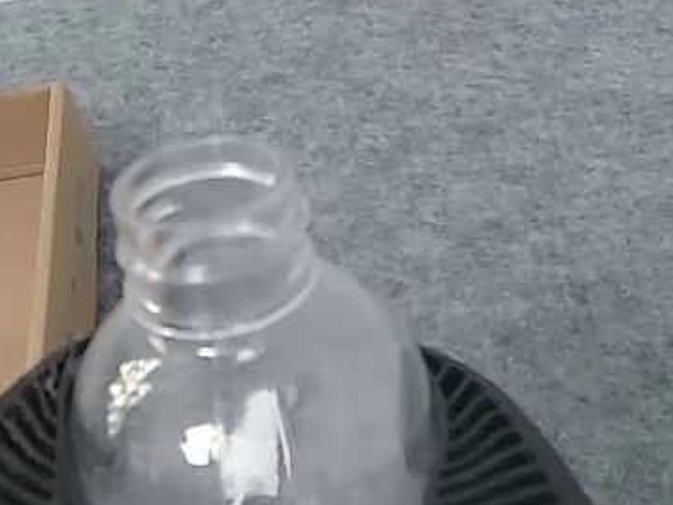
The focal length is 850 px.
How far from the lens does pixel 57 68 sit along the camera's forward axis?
17.00 inches

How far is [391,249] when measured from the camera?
0.351 metres

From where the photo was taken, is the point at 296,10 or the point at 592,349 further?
the point at 296,10

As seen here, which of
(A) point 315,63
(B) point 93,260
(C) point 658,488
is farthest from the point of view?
(A) point 315,63

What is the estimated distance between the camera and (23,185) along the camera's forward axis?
0.378 metres

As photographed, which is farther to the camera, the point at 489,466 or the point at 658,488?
the point at 658,488

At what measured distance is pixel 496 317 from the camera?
0.329 meters

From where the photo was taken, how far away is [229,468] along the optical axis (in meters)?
0.102

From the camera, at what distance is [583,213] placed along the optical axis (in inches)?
13.99

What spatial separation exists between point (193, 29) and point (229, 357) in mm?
371

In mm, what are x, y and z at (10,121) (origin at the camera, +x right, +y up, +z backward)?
(-141, 57, -356)

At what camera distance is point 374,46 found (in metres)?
0.426

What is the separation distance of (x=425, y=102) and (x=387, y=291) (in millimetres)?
107

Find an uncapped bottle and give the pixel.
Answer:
(242, 323)

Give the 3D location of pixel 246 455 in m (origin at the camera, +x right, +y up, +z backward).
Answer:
(-0.011, -0.024, -0.102)

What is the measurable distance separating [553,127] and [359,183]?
90 mm

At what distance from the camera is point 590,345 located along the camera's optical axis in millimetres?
320

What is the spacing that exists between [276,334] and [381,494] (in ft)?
0.076
